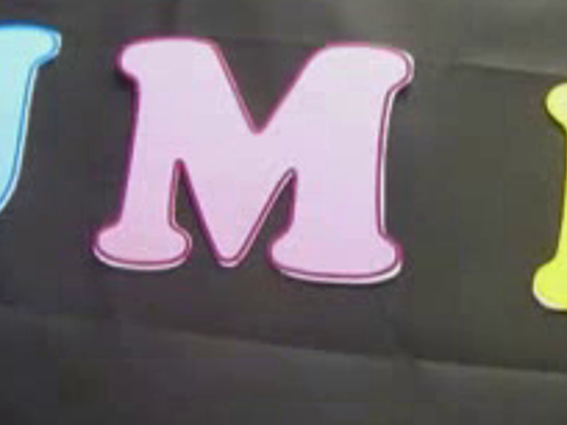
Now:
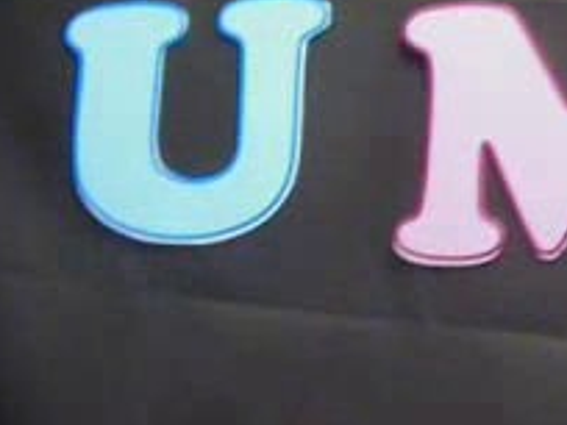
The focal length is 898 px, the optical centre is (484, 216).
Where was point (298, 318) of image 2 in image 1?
[12, 314]
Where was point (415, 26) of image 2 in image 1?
[128, 56]
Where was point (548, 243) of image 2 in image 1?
[229, 251]
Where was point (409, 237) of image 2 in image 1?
[108, 243]
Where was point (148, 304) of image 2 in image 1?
out of view
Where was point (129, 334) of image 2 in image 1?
out of view
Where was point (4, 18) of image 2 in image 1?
out of view
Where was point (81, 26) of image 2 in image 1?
out of view
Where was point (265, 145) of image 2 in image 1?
out of view
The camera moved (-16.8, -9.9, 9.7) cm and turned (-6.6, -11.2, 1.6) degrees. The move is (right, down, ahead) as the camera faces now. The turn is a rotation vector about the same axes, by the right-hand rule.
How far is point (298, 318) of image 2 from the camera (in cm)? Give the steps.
Same point in image 1: (12, 314)
Lens distortion: too large to triangulate
Estimated depth ≈ 100.9 cm
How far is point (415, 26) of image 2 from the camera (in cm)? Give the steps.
Same point in image 1: (128, 56)
Lens distortion: too large to triangulate
Estimated depth ≈ 99.1 cm
